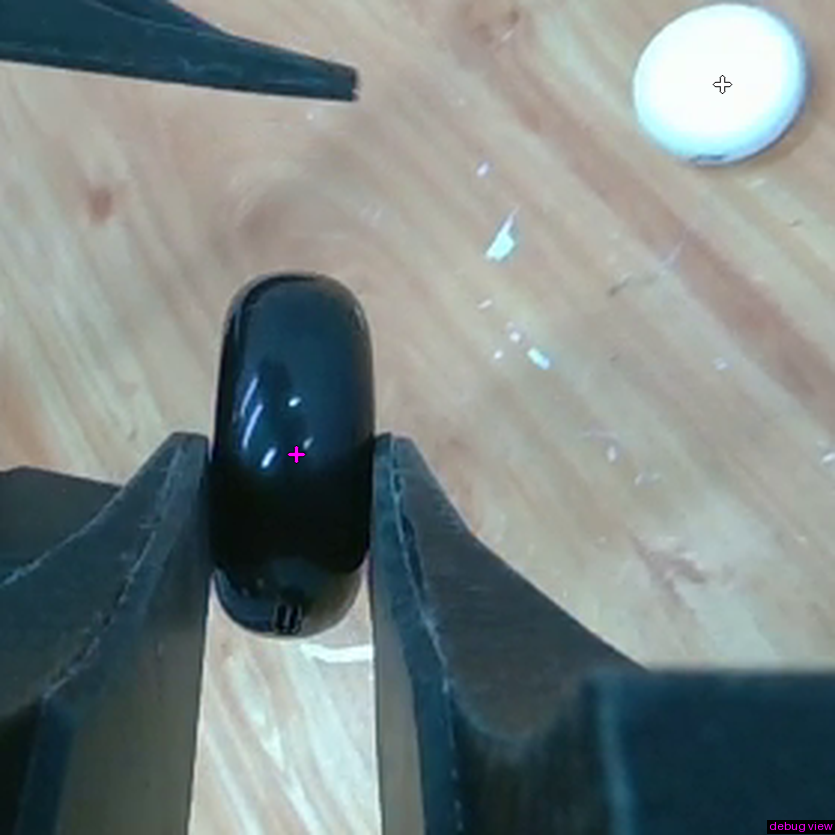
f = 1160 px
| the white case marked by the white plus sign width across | 50 mm. |
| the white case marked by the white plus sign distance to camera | 339 mm. |
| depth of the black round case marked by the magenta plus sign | 137 mm. |
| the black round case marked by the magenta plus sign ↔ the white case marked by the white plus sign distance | 248 mm. |
